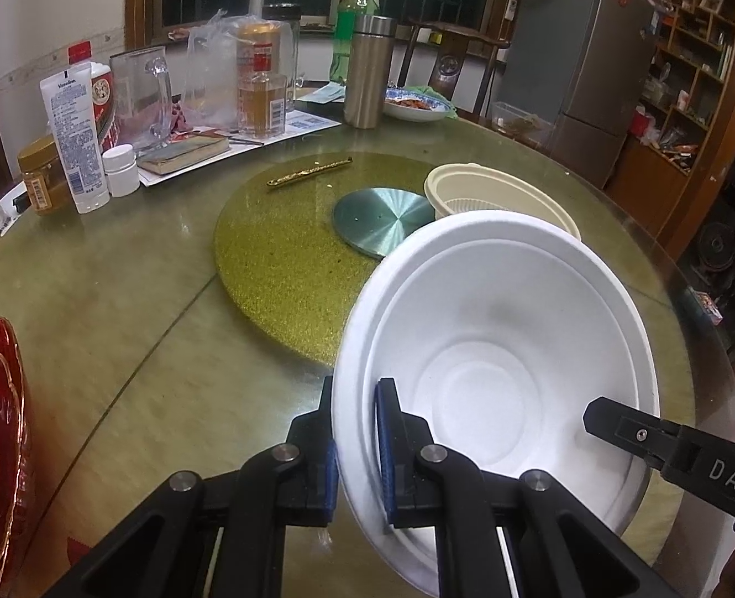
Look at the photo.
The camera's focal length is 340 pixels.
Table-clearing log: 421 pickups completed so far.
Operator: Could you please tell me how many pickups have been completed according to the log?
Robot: The log says that 421 pickups have been completed.
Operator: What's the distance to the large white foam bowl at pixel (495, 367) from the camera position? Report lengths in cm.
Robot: The camera is 15.7cm from the large white foam bowl at pixel (495, 367).
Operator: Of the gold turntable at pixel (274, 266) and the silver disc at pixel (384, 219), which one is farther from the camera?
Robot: The silver disc sits farther back.
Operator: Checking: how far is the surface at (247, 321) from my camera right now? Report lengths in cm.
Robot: The depth is 23.9cm.
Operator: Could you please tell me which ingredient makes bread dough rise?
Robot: Yeast.
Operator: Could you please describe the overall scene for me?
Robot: A gripper with black jaws is at a round greenish table in what looks like a home. Bowls and a shiny disc sit near the middle, while bottles, a glass mug and other household items are gathered towards the far left. A chair, a fridge and wooden shelves stand in the background.
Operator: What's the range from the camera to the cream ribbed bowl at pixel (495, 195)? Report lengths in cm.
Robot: The depth is 32.1cm.
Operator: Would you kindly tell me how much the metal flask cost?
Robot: I'm afraid the price of the flask can't be told from a photo.
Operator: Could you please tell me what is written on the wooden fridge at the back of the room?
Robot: The fridge is grey, not wooden.
